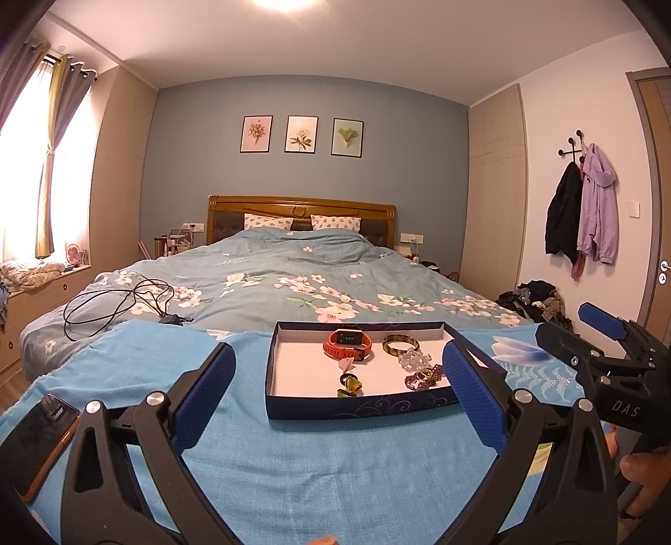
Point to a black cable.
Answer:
(122, 304)

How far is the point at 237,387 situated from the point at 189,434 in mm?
230

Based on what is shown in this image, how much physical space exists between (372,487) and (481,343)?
0.353 meters

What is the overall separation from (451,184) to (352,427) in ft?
9.047

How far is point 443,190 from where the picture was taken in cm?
247.4

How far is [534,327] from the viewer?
0.480 m

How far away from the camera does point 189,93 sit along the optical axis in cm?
197.3

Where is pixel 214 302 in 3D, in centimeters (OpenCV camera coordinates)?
(-35.7, 9.3, 68.3)

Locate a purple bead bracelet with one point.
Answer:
[424,373]

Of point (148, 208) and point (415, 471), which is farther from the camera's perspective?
point (148, 208)

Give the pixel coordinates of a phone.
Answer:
(36,436)

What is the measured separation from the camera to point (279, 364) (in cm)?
32.7

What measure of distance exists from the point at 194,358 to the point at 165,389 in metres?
0.086

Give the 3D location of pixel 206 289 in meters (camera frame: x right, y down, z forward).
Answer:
(-0.490, 0.071, 0.870)

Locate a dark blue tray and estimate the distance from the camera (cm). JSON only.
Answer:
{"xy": [357, 409], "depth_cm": 23.4}

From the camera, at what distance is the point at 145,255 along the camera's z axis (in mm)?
2187

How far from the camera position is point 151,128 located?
6.533 ft

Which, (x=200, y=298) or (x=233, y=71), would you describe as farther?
(x=233, y=71)

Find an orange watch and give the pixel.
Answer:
(348, 343)

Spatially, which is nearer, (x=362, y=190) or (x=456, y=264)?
(x=362, y=190)

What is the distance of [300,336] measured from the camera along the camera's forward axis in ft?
1.303

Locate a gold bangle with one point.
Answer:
[401,345]

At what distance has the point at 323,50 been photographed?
65.07 inches
